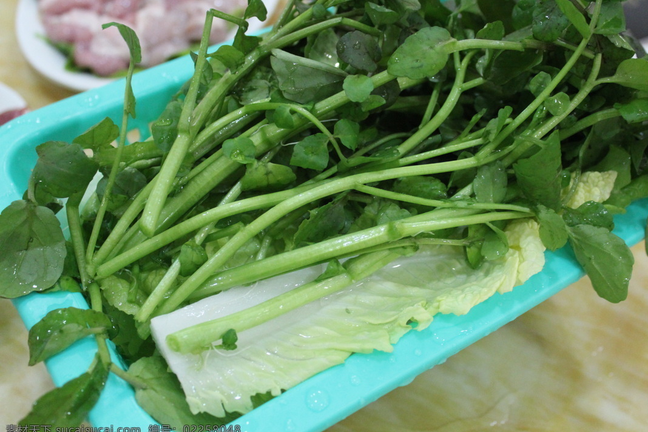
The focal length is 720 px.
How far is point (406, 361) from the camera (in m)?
0.27
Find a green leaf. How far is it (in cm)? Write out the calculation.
Position in the image: (165, 395)
Edges: (131, 363), (203, 425)
Apparent size = √((203 - 131)² + (425 - 363)²) = 95 px
Physical size ≈ 3.4 cm
Distance from the camera = focal length × physical size / apparent size = 720 × 3.4 / 95 = 25.8 cm
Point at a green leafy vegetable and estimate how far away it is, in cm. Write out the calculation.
Position in the image: (63, 330)
Edges: (28, 346), (103, 313)
Apparent size = √((103 - 28)² + (346 - 313)²) = 82 px
Physical size ≈ 2.8 cm
Distance from the camera = focal length × physical size / apparent size = 720 × 2.8 / 82 = 24.6 cm
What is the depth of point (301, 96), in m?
0.29
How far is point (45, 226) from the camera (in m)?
0.27
